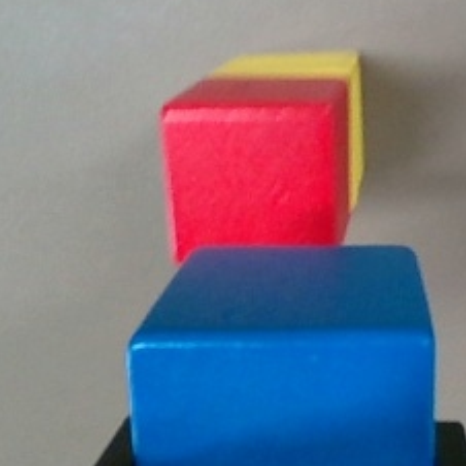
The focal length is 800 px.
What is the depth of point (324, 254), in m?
0.173
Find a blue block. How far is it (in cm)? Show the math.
Pixel: (285, 417)
Edge pixels: (132, 421), (431, 421)
Size in the image = 431 − 132 = 299 px
Physical size ≈ 4.9 cm
Distance = focal length × physical size / size in the image = 800 × 4.9 / 299 = 13.1 cm
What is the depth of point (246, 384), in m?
0.131
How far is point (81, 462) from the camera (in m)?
0.376
